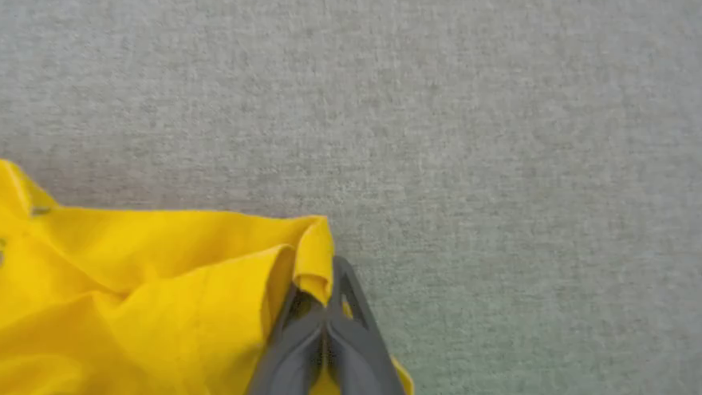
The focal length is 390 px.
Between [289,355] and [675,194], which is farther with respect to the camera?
[675,194]

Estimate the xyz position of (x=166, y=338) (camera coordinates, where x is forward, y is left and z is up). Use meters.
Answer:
(0.078, 0.039, -0.029)

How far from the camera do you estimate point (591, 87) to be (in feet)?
0.440

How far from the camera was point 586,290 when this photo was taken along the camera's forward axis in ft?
0.373

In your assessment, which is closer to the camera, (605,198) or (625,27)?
(605,198)

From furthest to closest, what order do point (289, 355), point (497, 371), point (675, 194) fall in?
point (675, 194)
point (497, 371)
point (289, 355)

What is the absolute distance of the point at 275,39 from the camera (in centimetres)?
12.7

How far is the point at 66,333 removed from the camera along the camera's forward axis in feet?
0.270

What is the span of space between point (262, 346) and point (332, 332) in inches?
0.55

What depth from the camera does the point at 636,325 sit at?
0.371ft

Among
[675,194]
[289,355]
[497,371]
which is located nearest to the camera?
[289,355]

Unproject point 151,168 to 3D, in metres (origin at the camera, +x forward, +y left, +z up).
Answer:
(0.111, 0.058, 0.008)

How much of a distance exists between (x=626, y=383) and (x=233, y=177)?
123mm

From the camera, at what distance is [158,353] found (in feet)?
0.256

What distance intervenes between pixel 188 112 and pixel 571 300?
0.123m

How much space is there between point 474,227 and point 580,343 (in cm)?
4.2

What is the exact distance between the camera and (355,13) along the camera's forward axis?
0.437 ft

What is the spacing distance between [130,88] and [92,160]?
25mm

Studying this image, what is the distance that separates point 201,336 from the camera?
0.251ft

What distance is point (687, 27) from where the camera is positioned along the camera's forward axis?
147mm

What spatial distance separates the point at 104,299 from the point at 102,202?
0.034 meters

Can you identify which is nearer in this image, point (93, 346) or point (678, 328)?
point (93, 346)

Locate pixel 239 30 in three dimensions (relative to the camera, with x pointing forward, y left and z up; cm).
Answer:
(12.7, 3.6, 5.4)
